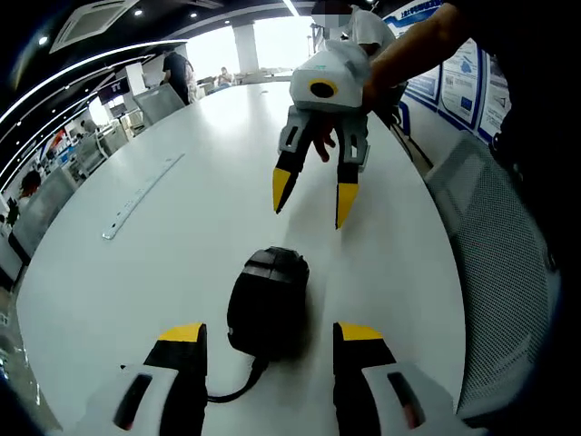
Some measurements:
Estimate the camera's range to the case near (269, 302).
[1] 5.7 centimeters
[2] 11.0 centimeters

2

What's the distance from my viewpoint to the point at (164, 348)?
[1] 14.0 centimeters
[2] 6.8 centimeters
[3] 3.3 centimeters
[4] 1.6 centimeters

2

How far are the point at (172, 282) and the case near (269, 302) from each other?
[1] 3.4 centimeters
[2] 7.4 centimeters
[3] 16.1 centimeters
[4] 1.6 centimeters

3

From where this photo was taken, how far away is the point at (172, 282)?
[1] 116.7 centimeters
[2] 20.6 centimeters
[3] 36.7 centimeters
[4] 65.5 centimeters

2

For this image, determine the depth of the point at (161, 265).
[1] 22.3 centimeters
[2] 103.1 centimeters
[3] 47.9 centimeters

1

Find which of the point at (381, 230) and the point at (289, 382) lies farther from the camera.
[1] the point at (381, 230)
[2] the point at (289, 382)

1

